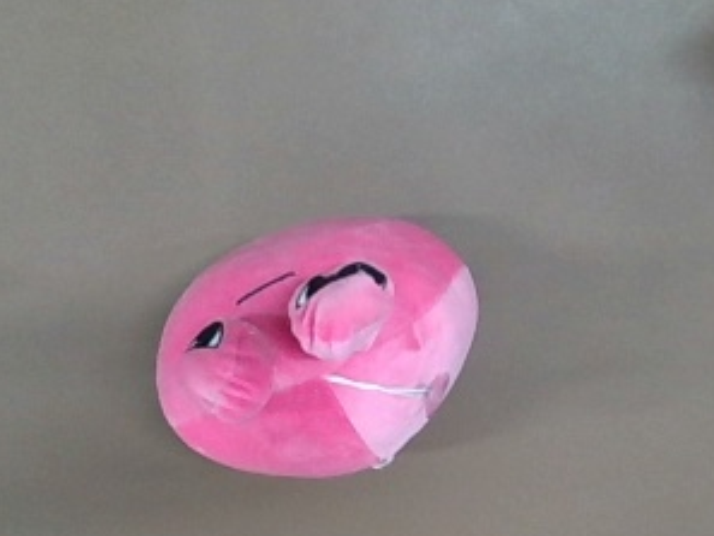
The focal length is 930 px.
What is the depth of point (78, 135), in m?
0.58
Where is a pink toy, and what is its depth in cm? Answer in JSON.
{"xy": [316, 344], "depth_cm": 42.4}
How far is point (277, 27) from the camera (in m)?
0.56
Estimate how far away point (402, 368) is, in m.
0.48
